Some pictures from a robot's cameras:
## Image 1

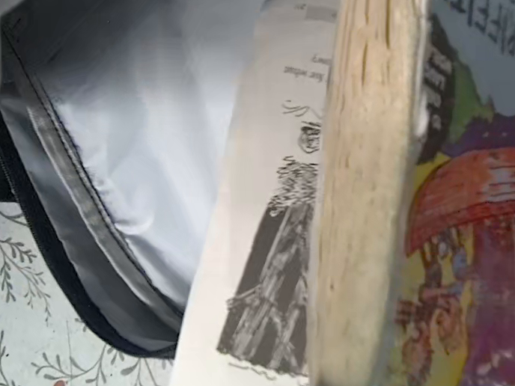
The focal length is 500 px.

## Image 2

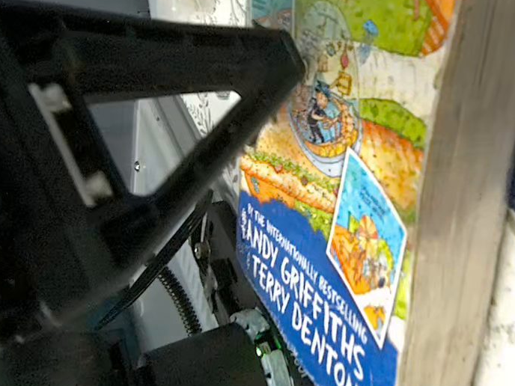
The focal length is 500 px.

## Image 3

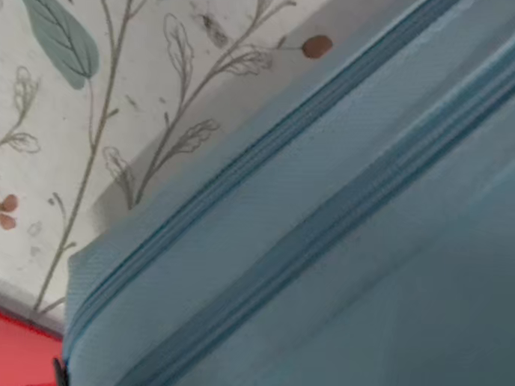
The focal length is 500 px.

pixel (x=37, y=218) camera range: 6.3 inches
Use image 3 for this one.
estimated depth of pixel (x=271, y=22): 5.2 inches
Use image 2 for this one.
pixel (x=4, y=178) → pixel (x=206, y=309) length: 10.9 inches
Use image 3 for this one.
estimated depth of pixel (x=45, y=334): 6.6 inches
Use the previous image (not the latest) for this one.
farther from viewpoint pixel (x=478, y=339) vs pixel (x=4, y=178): pixel (x=478, y=339)
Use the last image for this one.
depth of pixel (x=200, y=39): 5.4 inches
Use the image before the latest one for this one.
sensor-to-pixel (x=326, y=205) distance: 6.4 inches
